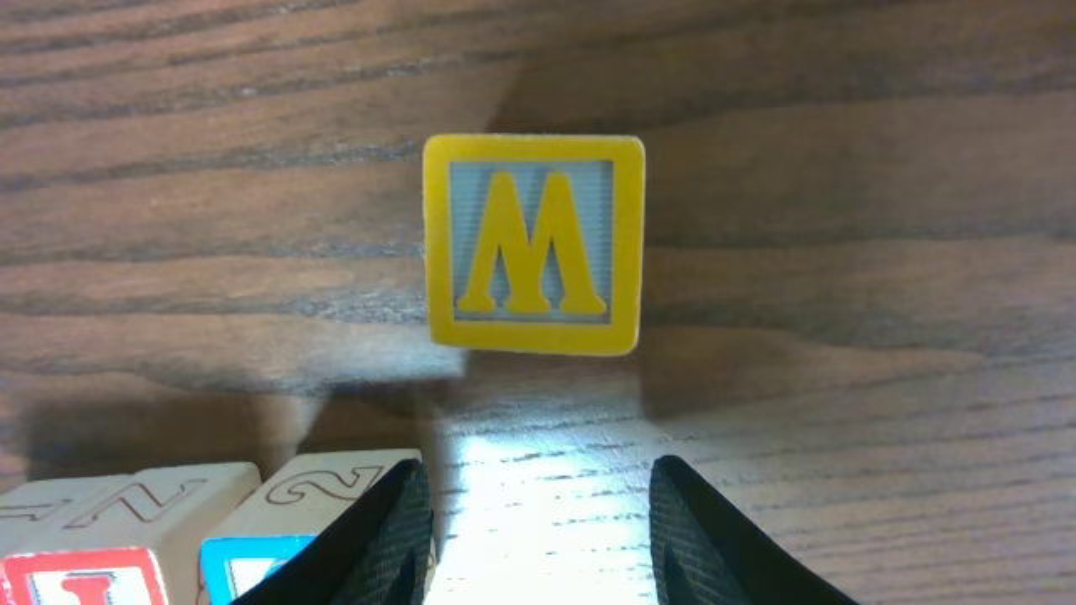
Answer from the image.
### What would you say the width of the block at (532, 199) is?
~3.0 centimeters.

